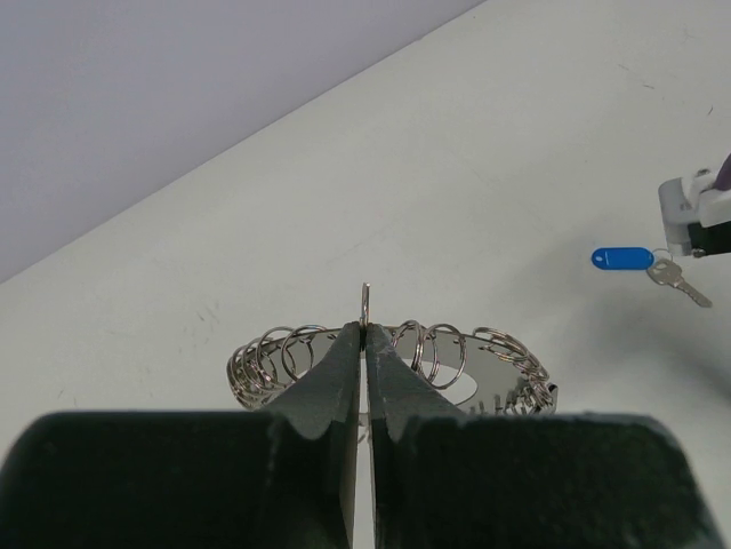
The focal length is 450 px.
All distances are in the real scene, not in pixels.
Euclidean the spot at pixel (64, 183)–the spot at pixel (681, 61) - 0.726 m
shallower of the spot at pixel (681, 61) and the spot at pixel (567, 309) - the spot at pixel (567, 309)
the spot at pixel (522, 364) distance from lens - 0.190 m
3D dist the spot at pixel (47, 232) to the spot at pixel (483, 459) - 0.669 m
